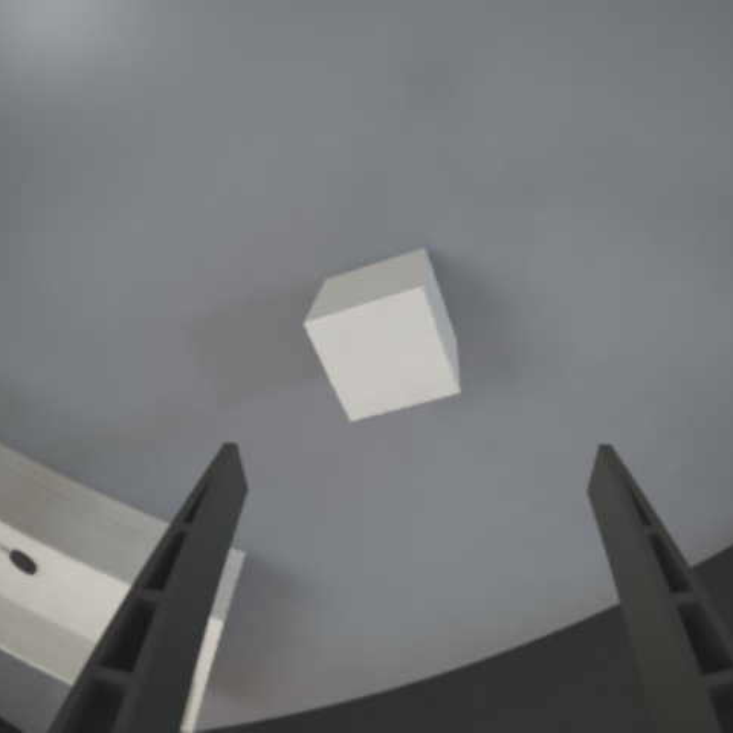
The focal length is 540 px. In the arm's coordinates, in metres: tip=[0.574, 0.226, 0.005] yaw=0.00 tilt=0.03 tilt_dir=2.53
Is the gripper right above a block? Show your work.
Block: pixel (385, 336)
Going straight down, the gripper lands at: (422, 369)
Gap right in the picture ≈ -0.010 m
Gap up in the picture ≈ 0.011 m
Picture right, in the arm's axes = (cos(yaw), sin(yaw)) = (cos(0.00), sin(0.00)) = (1.000, 0.000)
Picture up, in the arm's axes = (-sin(yaw), cos(yaw)) = (0.000, 1.000)
Move = gap right * picture right + gap up * picture up = -0.010 * (1.000, 0.000) + 0.011 * (0.000, 1.000) = (-0.010, 0.011) m
New position = tip + move = (0.574, 0.226) + (-0.010, 0.011) = (0.564, 0.237) m
Distance to move = sqrt((-0.010)^2 + 0.011^2) = 0.015 m
Lined up (within 0.02 m)? 0.015 < 0.02, so yes
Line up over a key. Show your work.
Key: pixel (16, 558)
Going straight down, the gripper lands at: (422, 369)
Gap right in the picture ≈ -0.279 m
Gap up in the picture ≈ -0.174 m
Picture right, in the arm's axes = (cos(yaw), sin(yaw)) = (cos(0.00), sin(0.00)) = (1.000, 0.000)
Picture up, in the arm's axes = (-sin(yaw), cos(yaw)) = (0.000, 1.000)
Move = gap right * picture right + gap up * picture up = -0.279 * (1.000, 0.000) + (-0.174) * (0.000, 1.000) = (-0.279, -0.174) m
New position = tip + move = (0.574, 0.226) + (-0.279, -0.174) = (0.295, 0.052) m
Distance to move = sqrt((-0.279)^2 + (-0.174)^2) = 0.329 m
Already lined up (within 0.02 m)? 0.329 >= 0.02, so no
